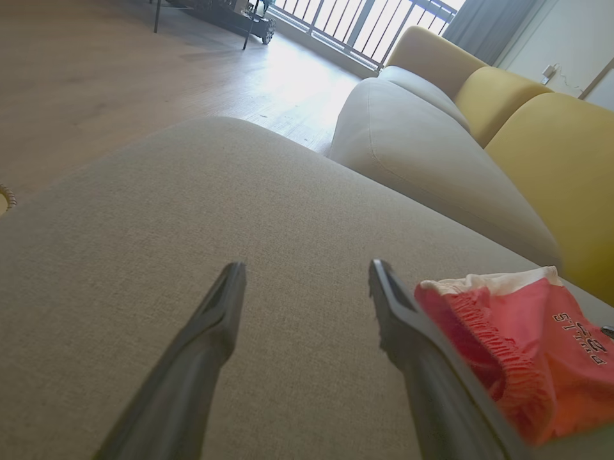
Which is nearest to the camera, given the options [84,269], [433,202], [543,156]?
[84,269]

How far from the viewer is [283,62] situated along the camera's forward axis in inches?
84.00

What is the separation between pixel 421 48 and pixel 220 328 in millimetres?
2570

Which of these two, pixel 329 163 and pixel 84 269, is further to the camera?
pixel 329 163

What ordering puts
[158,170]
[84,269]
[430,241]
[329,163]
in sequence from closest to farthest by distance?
[84,269] < [158,170] < [430,241] < [329,163]

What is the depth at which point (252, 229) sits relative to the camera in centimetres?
26.4

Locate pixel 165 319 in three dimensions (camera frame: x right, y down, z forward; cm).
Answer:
(-8.2, 5.2, 18.0)

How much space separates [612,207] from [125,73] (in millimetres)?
1538

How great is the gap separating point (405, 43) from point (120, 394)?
2.591m

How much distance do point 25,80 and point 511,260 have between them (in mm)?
1317

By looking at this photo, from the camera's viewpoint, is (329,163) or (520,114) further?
(520,114)

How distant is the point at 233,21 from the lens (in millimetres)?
2030

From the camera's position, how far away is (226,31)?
6.886 feet

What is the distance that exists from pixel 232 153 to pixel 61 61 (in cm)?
112.0

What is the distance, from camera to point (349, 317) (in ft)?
0.755

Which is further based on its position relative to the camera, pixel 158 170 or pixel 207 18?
pixel 207 18

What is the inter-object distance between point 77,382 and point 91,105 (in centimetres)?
106.4

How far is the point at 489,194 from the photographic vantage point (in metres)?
0.719

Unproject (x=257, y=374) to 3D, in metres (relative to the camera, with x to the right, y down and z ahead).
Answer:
(-0.028, 0.081, 0.178)

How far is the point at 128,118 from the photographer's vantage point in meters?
0.962

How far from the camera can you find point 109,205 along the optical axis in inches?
9.27

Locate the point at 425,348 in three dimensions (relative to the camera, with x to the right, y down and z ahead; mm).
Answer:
(27, 27, 71)

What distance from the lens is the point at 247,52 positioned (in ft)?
6.440
